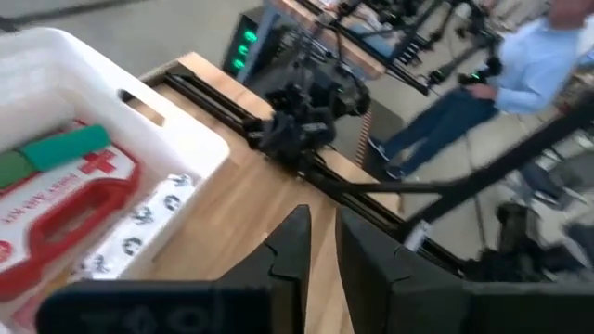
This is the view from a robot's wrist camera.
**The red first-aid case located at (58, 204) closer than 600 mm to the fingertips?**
Yes

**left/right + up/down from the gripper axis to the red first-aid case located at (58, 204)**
Left 335 mm, then down 125 mm

